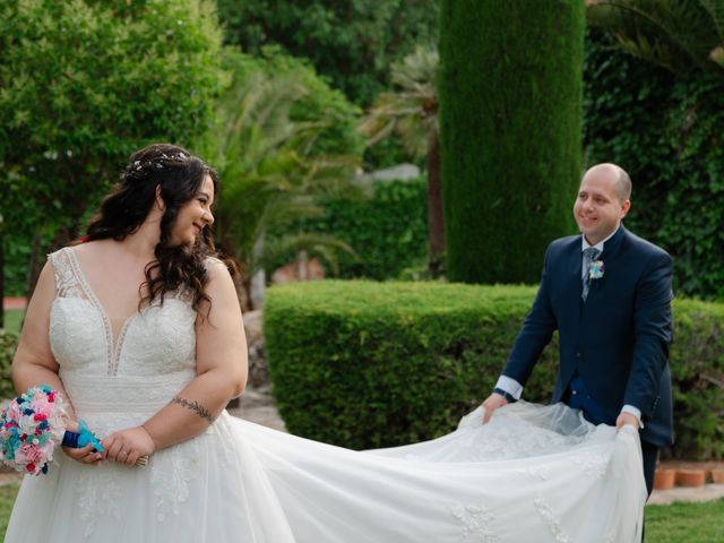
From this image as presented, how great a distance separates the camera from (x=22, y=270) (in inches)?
1043

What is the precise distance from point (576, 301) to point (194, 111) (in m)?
5.63

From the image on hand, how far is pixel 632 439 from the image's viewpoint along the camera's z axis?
4230 millimetres

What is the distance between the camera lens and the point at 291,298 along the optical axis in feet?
27.1

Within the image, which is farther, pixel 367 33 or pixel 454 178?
pixel 367 33

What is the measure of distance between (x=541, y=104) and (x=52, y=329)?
6833 mm

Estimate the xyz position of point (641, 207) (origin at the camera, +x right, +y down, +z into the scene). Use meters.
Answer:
(3.24, -0.74, 12.20)

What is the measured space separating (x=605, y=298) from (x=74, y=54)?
244 inches

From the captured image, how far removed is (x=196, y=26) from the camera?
9617 millimetres

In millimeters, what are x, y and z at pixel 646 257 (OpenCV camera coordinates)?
(1234, -61, 4570)

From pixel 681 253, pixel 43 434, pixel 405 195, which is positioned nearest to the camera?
pixel 43 434

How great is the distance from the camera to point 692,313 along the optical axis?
7.88m

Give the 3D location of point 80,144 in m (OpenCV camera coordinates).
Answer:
(-2.54, -1.15, 9.53)

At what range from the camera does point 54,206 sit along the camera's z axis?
1032cm

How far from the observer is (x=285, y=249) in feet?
59.6

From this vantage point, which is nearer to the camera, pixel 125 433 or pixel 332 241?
pixel 125 433

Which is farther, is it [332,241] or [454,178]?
[332,241]

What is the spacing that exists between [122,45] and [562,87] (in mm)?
3963

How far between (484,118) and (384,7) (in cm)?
2269

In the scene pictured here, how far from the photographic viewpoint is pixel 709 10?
11.1 m

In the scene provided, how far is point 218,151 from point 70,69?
593 cm

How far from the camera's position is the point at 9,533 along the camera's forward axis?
11.8 feet

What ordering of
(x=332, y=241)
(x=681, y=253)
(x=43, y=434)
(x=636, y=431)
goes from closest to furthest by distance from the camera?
(x=43, y=434) → (x=636, y=431) → (x=681, y=253) → (x=332, y=241)
